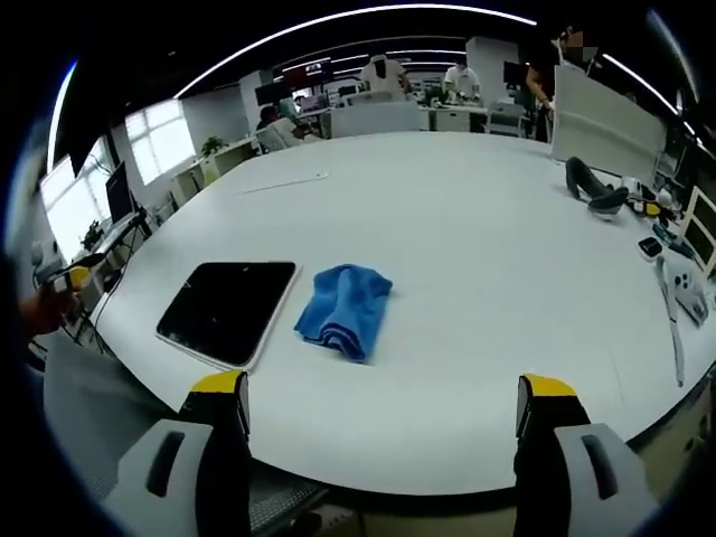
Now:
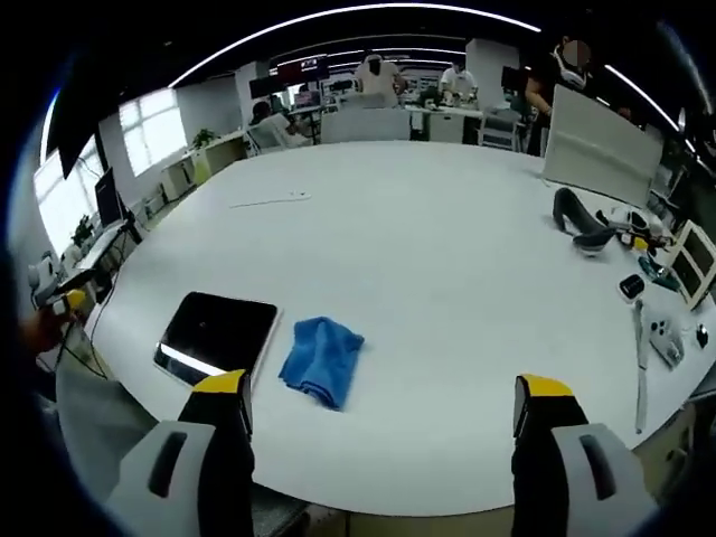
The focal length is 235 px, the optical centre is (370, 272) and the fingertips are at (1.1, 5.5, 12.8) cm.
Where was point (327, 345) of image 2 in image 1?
[351, 290]
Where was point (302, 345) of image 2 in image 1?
[323, 294]
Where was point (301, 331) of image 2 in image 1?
[321, 282]
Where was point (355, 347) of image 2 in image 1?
[382, 291]
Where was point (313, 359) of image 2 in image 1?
[335, 306]
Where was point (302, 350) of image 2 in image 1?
[323, 299]
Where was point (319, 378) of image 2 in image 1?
[344, 319]
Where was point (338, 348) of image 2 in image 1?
[364, 293]
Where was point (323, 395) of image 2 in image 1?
[349, 341]
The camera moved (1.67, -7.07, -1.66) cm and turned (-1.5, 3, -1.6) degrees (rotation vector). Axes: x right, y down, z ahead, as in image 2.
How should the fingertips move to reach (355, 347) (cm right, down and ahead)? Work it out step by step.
In image 1: (382, 291)
Lens distortion: small
With the camera's turn undone = (382, 291) rotated by (1.5, -3, 1.6) degrees = (369, 285)
Disparity in y = 285 - 347 = -62 px
Pixels from centre = 285 - 272 = 13 px
Depth = (focal length * move down - pixels from centre * move ahead) / disparity = (235 * (-7.07) - 13 * (-1.66)) / (-62) = (-1661.45 - (-21.58)) / (-62) = -1639.87 / (-62) = 26.4 cm
Right of the camera ~ -1.7 cm
Down from the camera ~ 8.8 cm
From the fingertips = (right, down, depth) - fingertips = (-1.7, 8.8, 26.4) - (1.1, 5.5, 12.8) = (-2.8, 3.3, 13.6) cm
If I closed now, would that point be between the fingertips? no
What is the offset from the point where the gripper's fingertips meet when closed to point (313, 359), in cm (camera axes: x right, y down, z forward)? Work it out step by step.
In image 1: (335, 306)
Lens distortion: too large to triangulate
Depth by eye ~ 24.0 cm
Right of the camera ~ -6.2 cm
Down from the camera ~ 9.5 cm
From the fingertips = (right, down, depth) - fingertips = (-6.2, 9.5, 24.0) - (1.1, 5.5, 12.8) = (-7.3, 4.0, 11.2) cm
If I closed now, would that point be between the fingertips? no
